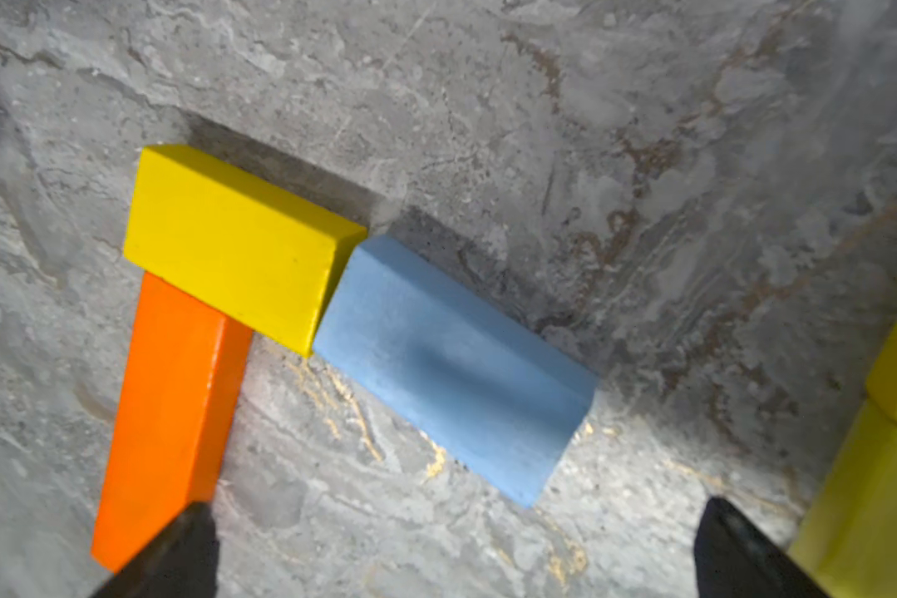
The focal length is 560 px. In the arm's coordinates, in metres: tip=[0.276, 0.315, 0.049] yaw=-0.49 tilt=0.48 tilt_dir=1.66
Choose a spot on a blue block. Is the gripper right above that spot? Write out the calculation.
Blue block: pixel (455, 367)
Spot straight below the gripper: (498, 461)
Gap right in the image ≈ -0.010 m
Gap up in the image ≈ 0.019 m
Image right, in the arm's axes = (cos(yaw), sin(yaw)) = (cos(-0.49), sin(-0.49)) = (0.882, -0.471)
Image up, in the arm's axes = (-sin(yaw), cos(yaw)) = (0.471, 0.882)
Move = gap right · image right + gap up · image up = -0.010 · (0.882, -0.471) + 0.019 · (0.471, 0.882) = (0.000, 0.021) m
Target = tip + move = (0.276, 0.315) + (0.000, 0.021) = (0.276, 0.336) m
Length of the move = √(0.000² + 0.021²) = 0.021 m
Lined up (within 0.02 m)? 0.021 ≥ 0.02, so no
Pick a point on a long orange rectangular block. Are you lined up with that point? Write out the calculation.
Long orange rectangular block: pixel (189, 343)
Spot straight below the gripper: (498, 461)
Gap right in the image ≈ -0.084 m
Gap up in the image ≈ 0.017 m
Image right, in the arm's axes = (cos(yaw), sin(yaw)) = (cos(-0.49), sin(-0.49)) = (0.882, -0.471)
Image up, in the arm's axes = (-sin(yaw), cos(yaw)) = (0.471, 0.882)
Move = gap right · image right + gap up · image up = -0.084 · (0.882, -0.471) + 0.017 · (0.471, 0.882) = (-0.066, 0.055) m
Target = tip + move = (0.276, 0.315) + (-0.066, 0.055) = (0.210, 0.370) m
Length of the move = √((-0.066)² + 0.055²) = 0.086 m
Lined up (within 0.02 m)? 0.086 ≥ 0.02, so no
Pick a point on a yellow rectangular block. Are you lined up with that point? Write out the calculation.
Yellow rectangular block: pixel (245, 245)
Spot straight below the gripper: (498, 461)
Gap right in the image ≈ -0.063 m
Gap up in the image ≈ 0.041 m
Image right, in the arm's axes = (cos(yaw), sin(yaw)) = (cos(-0.49), sin(-0.49)) = (0.882, -0.471)
Image up, in the arm's axes = (-sin(yaw), cos(yaw)) = (0.471, 0.882)
Move = gap right · image right + gap up · image up = -0.063 · (0.882, -0.471) + 0.041 · (0.471, 0.882) = (-0.036, 0.066) m
Target = tip + move = (0.276, 0.315) + (-0.036, 0.066) = (0.240, 0.381) m
Length of the move = √((-0.036)² + 0.066²) = 0.075 m
Lined up (within 0.02 m)? 0.075 ≥ 0.02, so no
